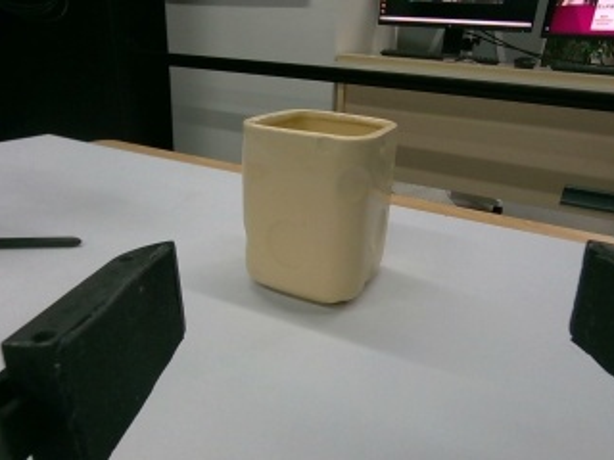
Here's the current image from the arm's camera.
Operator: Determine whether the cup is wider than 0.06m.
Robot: yes
